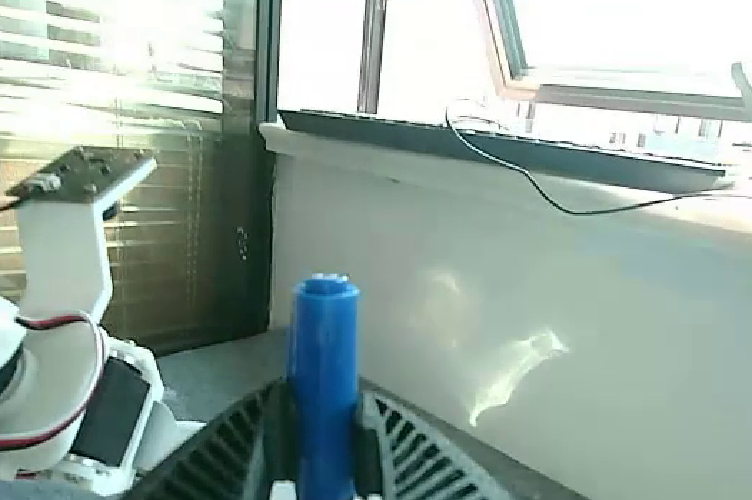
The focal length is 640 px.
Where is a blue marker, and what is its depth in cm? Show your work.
Position in the image: (322, 363)
Edges: (298, 447), (354, 448)
Apparent size = sqrt((354 - 298)^2 + (448 - 447)^2) = 56 px
True size: about 1.1 cm
Depth = focal length * true size / apparent size = 640 * 1.1 / 56 = 12.6 cm
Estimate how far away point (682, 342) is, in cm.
48.7
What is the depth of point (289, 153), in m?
0.76
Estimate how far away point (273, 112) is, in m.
0.80
